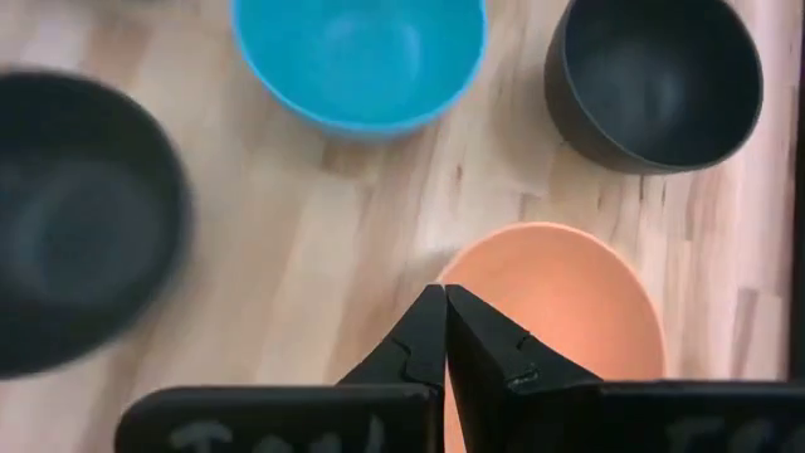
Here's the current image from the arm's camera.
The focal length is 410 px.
Question: Determine if the end effector, advanced 9 centimeters along its pointing direction, would still be short of the orange bowl at x=552, y=313.
[a] No
[b] Yes
Answer: [b]

Question: From the end effector's own viewpoint, up or down to point at the orange bowl at x=552, y=313?
[a] up
[b] down
Answer: [b]

Question: What's the lateral misalignment of the orange bowl at x=552, y=313 relative to the jaws?
[a] 9.5 centimeters left
[b] 9.5 centimeters right
Answer: [b]

